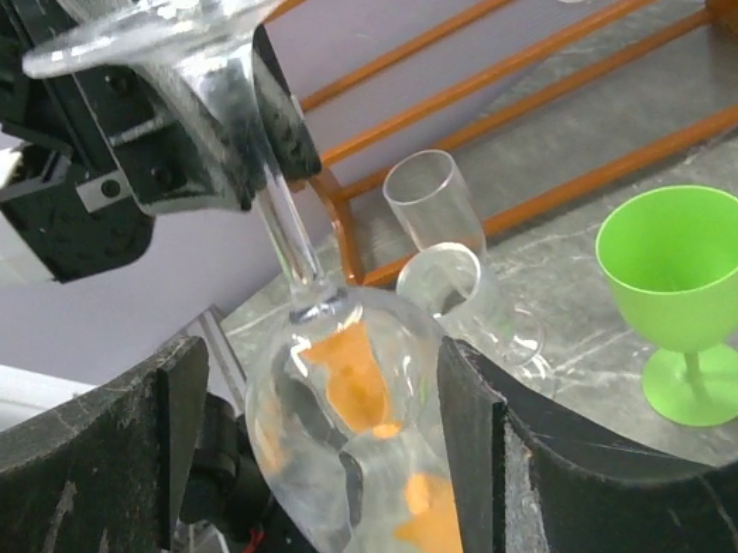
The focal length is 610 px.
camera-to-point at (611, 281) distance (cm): 36
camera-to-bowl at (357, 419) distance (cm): 16
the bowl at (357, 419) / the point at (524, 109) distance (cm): 65
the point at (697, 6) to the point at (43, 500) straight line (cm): 84
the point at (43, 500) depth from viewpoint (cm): 7
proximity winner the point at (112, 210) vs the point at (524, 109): point at (112, 210)
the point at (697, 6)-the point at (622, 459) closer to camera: point at (622, 459)
